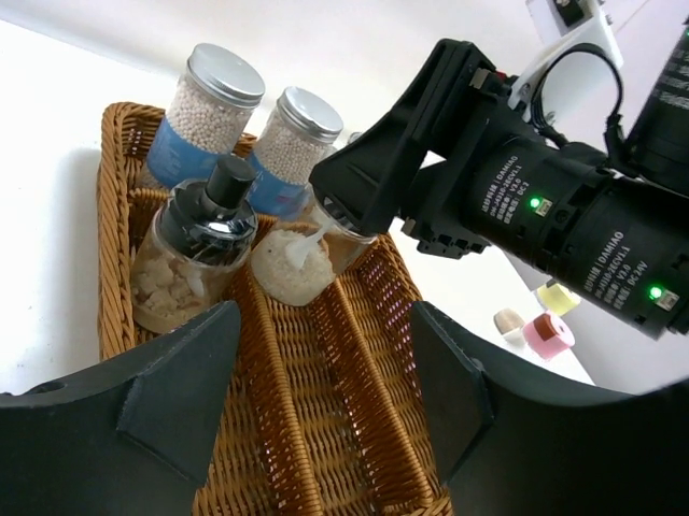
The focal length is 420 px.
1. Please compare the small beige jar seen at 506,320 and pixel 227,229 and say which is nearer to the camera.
Pixel 227,229 is the nearer one.
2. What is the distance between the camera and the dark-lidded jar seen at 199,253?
Looks like 25 cm.
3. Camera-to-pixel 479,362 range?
The depth is 9 cm.
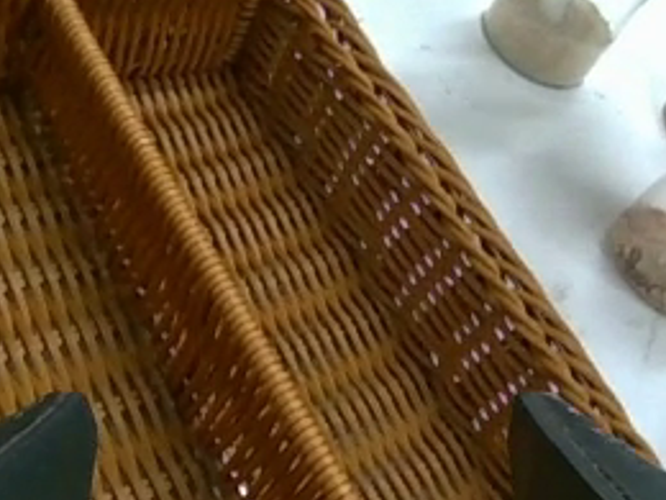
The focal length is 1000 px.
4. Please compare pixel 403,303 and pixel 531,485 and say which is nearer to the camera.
Pixel 531,485 is the nearer one.
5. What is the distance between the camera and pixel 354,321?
Looks like 35 cm.
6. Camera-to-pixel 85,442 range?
The depth is 15 cm.
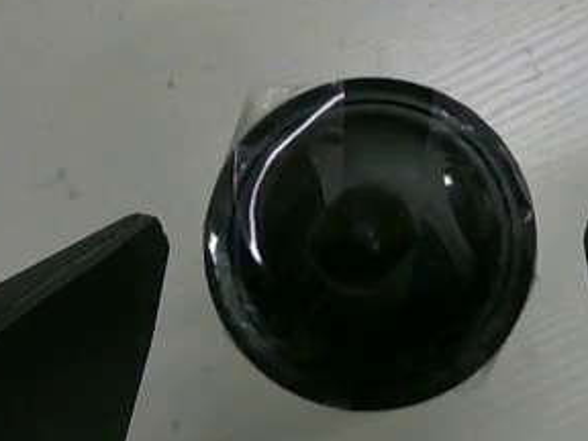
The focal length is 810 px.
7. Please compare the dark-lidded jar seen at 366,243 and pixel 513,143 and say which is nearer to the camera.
The dark-lidded jar seen at 366,243 is the nearer one.
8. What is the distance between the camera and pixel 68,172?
Looks like 27 cm.
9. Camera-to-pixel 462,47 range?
The depth is 26 cm.
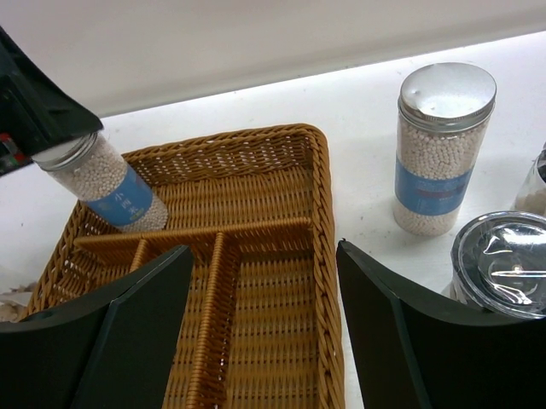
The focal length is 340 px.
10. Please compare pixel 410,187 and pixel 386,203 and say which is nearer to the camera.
Pixel 410,187 is the nearer one.
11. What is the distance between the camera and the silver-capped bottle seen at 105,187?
Looks like 32 cm.
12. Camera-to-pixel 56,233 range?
The depth is 46 cm.
